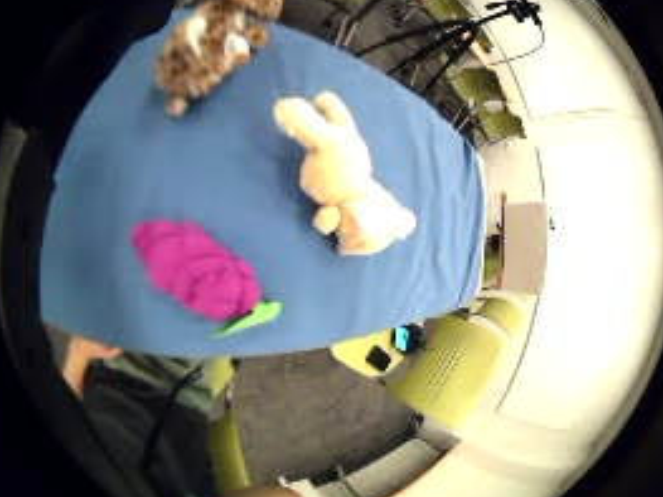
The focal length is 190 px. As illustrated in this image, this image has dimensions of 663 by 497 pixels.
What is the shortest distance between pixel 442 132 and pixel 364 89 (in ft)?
0.759

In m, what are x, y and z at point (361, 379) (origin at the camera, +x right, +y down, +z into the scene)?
(0.268, 1.154, 1.443)

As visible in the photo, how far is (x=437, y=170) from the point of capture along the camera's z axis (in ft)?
1.134

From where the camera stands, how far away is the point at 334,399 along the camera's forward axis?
1.313 m

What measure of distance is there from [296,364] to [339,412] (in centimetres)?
76.3

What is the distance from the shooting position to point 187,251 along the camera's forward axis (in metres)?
0.139

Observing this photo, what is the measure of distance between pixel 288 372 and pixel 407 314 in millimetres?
1169

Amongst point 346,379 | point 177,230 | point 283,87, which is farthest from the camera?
point 346,379

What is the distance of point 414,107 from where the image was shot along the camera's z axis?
30.9cm

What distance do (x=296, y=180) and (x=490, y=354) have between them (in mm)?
1010

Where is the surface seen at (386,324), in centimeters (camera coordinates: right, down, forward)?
(9.4, 12.8, 30.1)

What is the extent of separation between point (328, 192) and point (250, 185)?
84mm

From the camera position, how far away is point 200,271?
0.455 ft

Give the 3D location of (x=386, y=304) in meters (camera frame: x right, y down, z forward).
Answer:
(0.090, 0.090, 0.294)

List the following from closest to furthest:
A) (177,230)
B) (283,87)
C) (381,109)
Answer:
(177,230)
(283,87)
(381,109)

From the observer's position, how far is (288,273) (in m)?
0.213

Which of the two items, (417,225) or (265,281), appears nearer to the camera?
(265,281)

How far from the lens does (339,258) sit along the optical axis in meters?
0.245

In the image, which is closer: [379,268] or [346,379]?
[379,268]

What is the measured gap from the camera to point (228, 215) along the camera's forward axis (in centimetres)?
17.7

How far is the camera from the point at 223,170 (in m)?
0.170

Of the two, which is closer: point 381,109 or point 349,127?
point 349,127

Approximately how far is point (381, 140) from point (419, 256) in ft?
0.685
